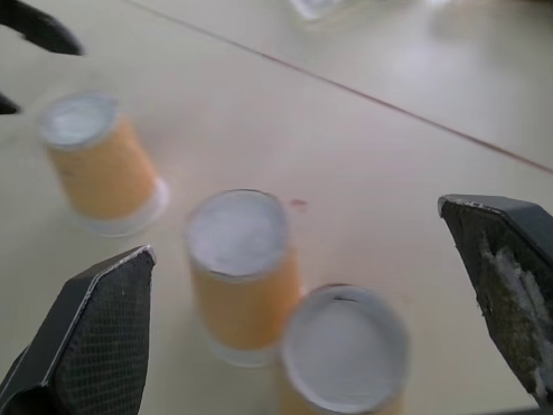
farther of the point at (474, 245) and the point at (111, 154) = the point at (111, 154)
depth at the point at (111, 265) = 8.1 centimetres
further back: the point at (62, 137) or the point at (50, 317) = the point at (62, 137)
